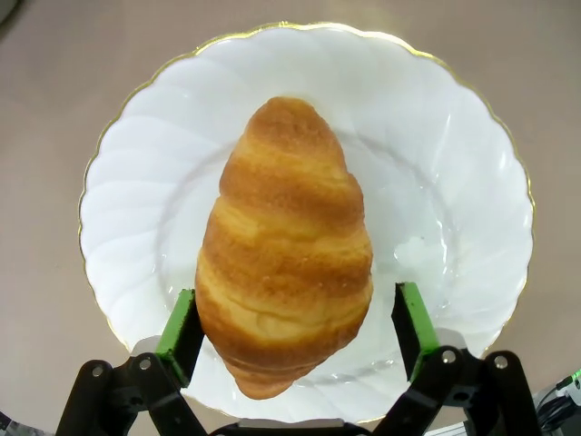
**Tell me the move, in the camera's own directions (left/right, up/down, forward/back), that brings the golden-brown ridged bread at [283, 279] to where the white plate at [432, 161] is. I need it in meters. Positive means right and up and forward.**
(+0.056, +0.041, +0.014)

**Would the golden-brown ridged bread be too wide to fit between fingers spread 0.12 meters apart? (Y/N)**
N

